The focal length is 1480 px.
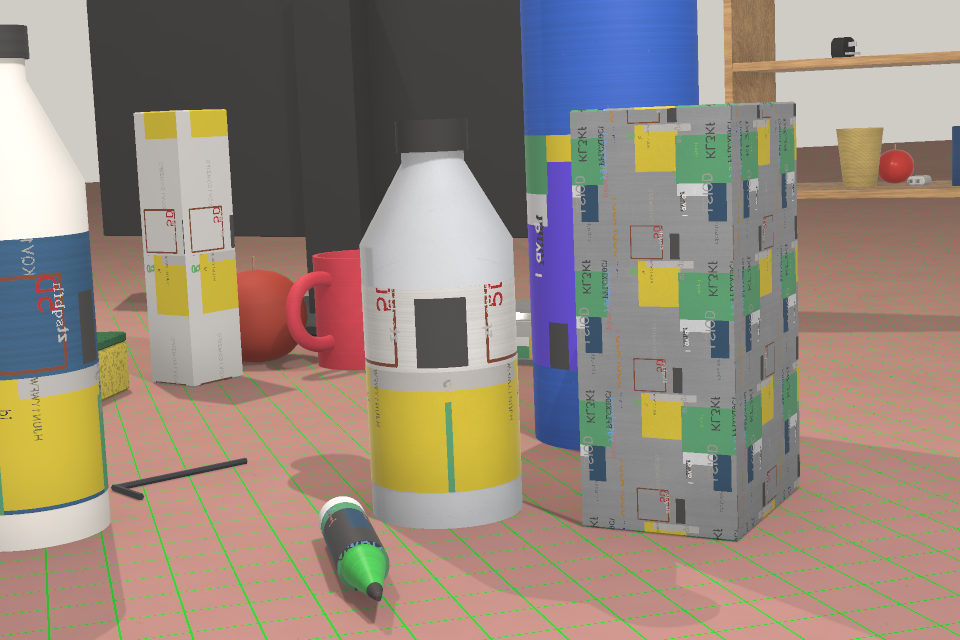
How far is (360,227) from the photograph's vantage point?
1190 millimetres

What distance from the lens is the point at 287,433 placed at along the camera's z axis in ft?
2.621

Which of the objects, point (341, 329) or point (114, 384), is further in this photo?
point (341, 329)

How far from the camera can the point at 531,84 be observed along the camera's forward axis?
72.6cm

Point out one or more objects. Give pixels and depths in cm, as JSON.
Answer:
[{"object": "hex key", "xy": [170, 476], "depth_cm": 70.2}]

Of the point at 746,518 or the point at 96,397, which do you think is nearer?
the point at 746,518

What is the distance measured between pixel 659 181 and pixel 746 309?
0.196 ft

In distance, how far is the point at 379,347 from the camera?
0.601 meters

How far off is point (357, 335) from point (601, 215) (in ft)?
1.448

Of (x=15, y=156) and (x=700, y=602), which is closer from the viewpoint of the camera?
(x=700, y=602)

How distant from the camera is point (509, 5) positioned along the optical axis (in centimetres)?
112.7

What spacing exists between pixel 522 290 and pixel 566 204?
69.8 centimetres

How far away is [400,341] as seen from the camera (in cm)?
59.3

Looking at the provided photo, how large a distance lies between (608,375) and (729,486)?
2.50 inches

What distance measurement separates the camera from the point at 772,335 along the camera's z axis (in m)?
0.599

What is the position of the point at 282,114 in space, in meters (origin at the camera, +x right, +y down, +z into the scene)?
(-0.166, -0.173, 1.244)

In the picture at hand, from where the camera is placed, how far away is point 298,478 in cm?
69.6

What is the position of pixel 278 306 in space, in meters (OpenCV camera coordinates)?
(-0.139, -0.009, 1.016)
